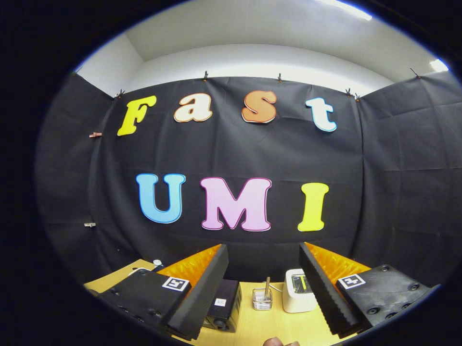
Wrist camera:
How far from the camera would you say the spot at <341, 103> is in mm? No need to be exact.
823 mm
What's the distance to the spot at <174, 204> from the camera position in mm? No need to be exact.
842 mm
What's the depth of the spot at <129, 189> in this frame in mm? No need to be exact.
872 mm
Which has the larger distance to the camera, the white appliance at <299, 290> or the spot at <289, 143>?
the spot at <289, 143>
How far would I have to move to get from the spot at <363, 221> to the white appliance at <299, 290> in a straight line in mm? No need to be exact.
726 mm
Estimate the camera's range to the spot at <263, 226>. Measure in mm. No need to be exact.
789 mm
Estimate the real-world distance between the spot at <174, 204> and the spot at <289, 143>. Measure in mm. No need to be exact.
763 mm
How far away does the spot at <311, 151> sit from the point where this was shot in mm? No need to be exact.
807 mm
